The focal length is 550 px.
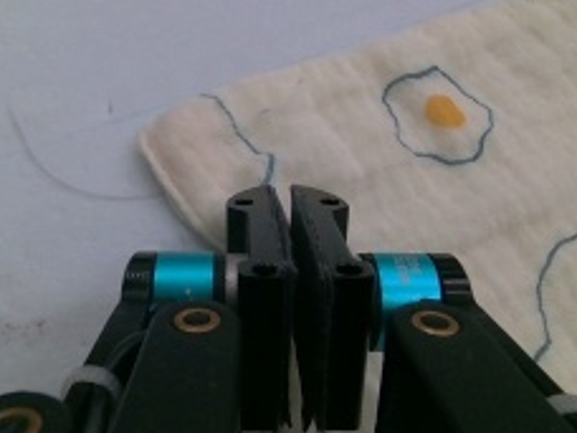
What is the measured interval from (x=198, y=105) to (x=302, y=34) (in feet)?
0.126

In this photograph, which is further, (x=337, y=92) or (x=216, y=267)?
(x=337, y=92)

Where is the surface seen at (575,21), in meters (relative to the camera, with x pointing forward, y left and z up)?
(0.169, -0.083, 0.057)

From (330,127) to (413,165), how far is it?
0.022 meters

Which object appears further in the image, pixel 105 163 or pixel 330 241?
pixel 105 163

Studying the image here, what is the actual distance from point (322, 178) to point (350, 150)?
0.011 m

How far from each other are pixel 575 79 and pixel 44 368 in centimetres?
15.0

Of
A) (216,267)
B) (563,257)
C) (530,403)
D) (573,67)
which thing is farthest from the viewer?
(573,67)

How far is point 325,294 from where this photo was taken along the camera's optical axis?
0.078 metres

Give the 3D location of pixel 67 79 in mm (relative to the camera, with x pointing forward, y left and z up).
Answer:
(132, 56, 34)

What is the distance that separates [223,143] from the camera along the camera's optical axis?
0.129 metres

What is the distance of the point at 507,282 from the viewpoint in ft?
0.397

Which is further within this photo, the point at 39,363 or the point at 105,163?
the point at 105,163

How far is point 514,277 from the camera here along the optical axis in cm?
12.2

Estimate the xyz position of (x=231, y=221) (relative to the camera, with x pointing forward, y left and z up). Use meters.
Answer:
(0.092, 0.010, -0.001)

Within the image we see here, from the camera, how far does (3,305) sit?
0.334 ft

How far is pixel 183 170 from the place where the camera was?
12.3 cm

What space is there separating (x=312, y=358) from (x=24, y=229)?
6.7 cm

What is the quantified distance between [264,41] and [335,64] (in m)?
0.020

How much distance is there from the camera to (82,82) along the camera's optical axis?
13.2 centimetres

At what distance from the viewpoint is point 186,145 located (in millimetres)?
127

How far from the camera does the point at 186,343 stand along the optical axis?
6.5 cm

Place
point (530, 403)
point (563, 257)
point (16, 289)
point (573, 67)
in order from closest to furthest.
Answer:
point (530, 403) < point (16, 289) < point (563, 257) < point (573, 67)
